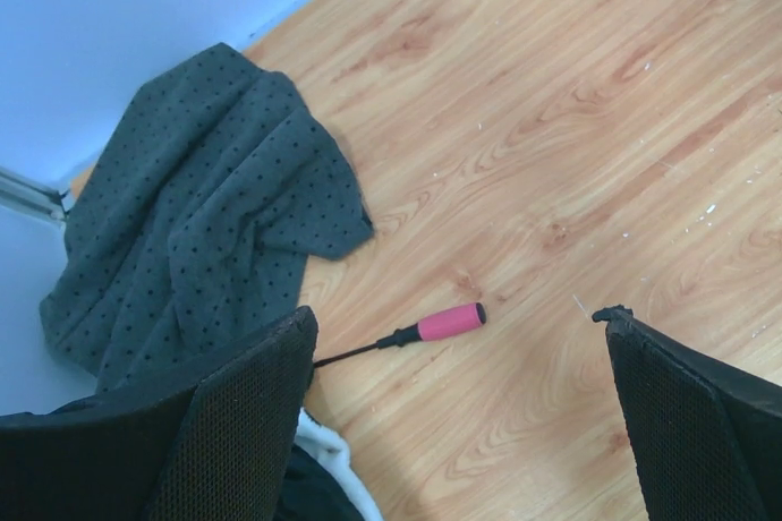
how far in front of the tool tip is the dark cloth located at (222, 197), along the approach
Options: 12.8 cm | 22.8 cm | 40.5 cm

22.8 cm

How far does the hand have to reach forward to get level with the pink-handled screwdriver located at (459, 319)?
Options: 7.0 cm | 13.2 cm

13.2 cm

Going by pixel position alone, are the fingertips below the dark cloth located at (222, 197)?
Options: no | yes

yes

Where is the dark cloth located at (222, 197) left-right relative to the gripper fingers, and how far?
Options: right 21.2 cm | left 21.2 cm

left 21.2 cm

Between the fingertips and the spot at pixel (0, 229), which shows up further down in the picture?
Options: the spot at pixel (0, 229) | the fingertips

the fingertips

